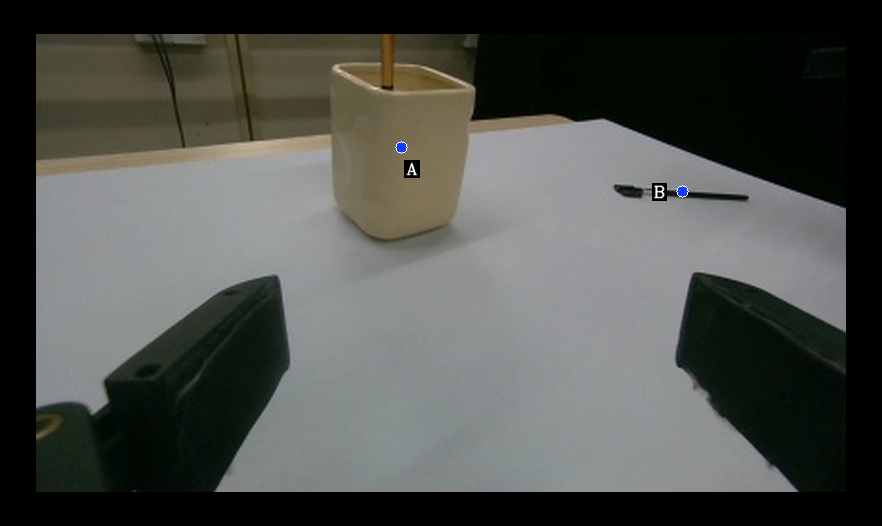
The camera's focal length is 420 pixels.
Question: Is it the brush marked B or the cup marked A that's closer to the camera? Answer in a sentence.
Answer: Comparing the brush marked B and the cup marked A, the smaller distance from the camera belongs to the cup.

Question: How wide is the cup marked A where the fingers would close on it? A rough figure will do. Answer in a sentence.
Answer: The cup marked A is approximately 10 centimeters in width.

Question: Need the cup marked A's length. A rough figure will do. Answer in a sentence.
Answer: The length of the cup marked A is about 14 centimeters.

